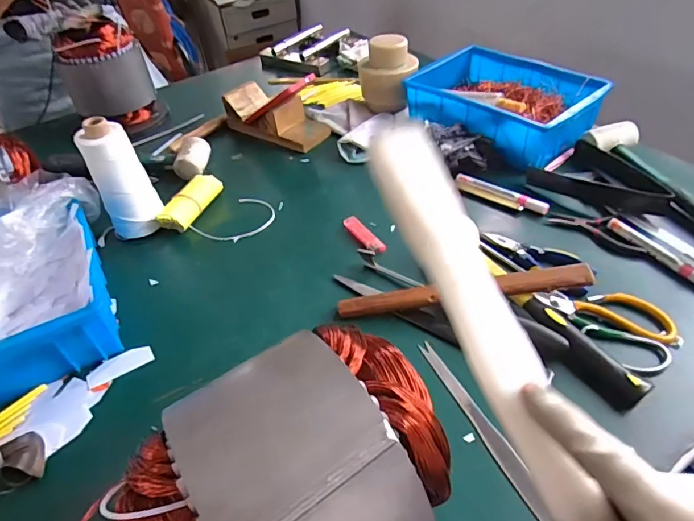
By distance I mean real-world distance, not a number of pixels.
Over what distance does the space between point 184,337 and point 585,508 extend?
0.443m

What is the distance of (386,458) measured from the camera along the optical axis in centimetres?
24.1

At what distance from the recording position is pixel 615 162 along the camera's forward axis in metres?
0.696

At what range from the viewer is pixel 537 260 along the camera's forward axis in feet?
1.877

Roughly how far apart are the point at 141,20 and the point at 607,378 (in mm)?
1740

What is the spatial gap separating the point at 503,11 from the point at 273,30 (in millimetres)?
1296

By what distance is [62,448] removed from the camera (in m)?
0.448

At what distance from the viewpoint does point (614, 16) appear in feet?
4.575

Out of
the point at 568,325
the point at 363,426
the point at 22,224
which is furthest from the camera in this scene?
the point at 22,224

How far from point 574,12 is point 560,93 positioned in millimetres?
957

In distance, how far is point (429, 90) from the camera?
2.581 feet

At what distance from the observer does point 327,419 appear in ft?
0.799

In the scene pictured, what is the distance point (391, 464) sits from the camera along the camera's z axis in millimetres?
241

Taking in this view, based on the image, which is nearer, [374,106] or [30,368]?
[30,368]

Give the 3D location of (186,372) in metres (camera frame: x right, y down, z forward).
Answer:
(-0.177, 0.123, 0.502)

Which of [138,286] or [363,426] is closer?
[363,426]

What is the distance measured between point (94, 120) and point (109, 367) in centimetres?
32.0

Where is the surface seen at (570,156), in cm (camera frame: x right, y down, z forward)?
(35.8, -16.7, 73.0)

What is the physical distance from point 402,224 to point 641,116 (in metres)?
1.644

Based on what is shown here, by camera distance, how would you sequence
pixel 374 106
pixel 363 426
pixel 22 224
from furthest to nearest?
1. pixel 374 106
2. pixel 22 224
3. pixel 363 426

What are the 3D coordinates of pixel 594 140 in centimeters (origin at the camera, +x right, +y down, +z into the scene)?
(38.5, -18.6, 70.8)

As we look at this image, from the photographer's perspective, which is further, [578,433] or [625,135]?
[625,135]

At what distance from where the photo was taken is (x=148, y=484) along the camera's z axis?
0.245 metres
